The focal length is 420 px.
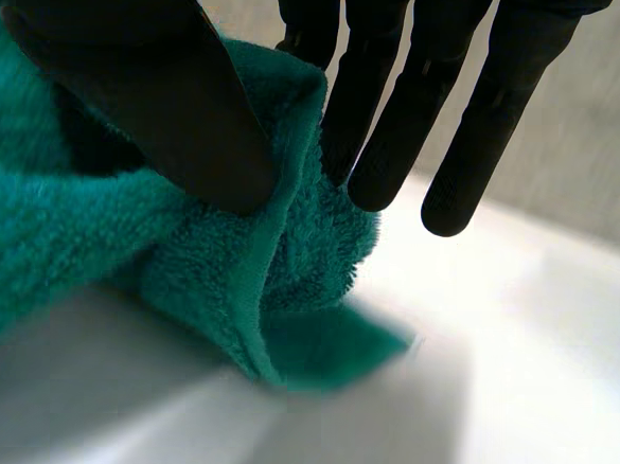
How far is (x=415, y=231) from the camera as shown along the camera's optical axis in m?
0.39

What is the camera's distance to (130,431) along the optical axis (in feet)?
0.45

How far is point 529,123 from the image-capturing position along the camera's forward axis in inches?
22.10

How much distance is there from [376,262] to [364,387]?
0.13m

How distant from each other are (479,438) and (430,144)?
520mm

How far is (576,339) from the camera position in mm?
272

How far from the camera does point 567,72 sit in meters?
0.53

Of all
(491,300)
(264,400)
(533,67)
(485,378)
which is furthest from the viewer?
(491,300)

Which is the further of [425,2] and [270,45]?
[270,45]

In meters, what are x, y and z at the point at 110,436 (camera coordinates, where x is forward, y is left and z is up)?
(0.134, 0.063, -0.065)

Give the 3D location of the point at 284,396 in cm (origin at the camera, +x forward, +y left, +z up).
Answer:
(16.6, 1.0, -6.5)

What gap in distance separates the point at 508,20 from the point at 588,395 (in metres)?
0.21

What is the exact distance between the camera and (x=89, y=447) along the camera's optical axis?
0.425ft

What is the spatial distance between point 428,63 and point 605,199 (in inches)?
21.59

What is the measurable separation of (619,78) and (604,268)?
0.804 feet

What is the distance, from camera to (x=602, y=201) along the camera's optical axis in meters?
0.54

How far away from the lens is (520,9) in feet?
0.32

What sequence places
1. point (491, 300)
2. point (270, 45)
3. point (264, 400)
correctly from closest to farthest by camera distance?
point (264, 400)
point (491, 300)
point (270, 45)

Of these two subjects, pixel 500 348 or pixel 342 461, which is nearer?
pixel 342 461

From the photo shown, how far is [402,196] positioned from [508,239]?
0.413 feet

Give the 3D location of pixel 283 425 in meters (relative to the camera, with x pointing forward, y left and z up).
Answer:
(0.154, 0.010, -0.071)

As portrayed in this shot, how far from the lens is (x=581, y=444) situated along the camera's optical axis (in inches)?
7.21

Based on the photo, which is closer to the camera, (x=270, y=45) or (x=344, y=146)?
(x=344, y=146)
